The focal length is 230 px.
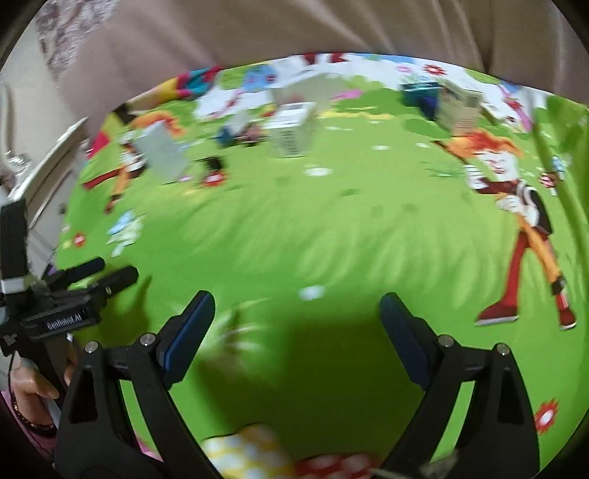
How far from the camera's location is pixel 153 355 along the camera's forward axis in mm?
61

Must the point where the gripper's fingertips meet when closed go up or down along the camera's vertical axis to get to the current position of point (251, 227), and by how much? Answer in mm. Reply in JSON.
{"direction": "up", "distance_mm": 40}

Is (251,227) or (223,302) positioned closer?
(223,302)

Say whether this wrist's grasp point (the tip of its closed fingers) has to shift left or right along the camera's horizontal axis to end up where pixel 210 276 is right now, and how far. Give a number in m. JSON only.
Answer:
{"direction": "left", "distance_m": 0.070}

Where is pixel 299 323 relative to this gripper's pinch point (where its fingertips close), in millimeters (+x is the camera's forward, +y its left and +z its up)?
(3, 0, -20)

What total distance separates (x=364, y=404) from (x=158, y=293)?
18.3 centimetres

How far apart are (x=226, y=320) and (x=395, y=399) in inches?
4.71

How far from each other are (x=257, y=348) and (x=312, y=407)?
51 mm

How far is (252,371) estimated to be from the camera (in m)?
0.118

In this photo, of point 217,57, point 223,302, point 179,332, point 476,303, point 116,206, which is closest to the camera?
point 179,332

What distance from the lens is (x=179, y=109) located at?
0.429m

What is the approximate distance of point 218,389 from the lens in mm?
113

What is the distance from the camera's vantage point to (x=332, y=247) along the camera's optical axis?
0.160m

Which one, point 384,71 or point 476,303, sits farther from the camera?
point 384,71

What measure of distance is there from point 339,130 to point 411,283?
20.6 cm

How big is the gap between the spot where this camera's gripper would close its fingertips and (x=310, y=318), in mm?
19

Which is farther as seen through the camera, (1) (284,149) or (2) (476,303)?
(1) (284,149)

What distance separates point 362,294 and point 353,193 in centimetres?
9.0

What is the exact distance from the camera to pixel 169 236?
0.697ft

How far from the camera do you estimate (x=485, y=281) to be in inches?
4.38

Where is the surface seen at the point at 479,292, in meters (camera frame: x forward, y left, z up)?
(0.109, -0.119, -0.040)

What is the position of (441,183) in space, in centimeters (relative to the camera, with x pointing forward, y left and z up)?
(17.2, -13.1, 4.3)

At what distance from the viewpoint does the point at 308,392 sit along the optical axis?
10.5cm

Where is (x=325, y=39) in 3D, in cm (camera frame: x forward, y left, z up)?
(33.8, -5.8, 39.2)

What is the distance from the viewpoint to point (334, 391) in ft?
0.335

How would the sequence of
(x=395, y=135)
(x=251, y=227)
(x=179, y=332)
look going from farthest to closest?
1. (x=395, y=135)
2. (x=251, y=227)
3. (x=179, y=332)

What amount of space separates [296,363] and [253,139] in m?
0.267
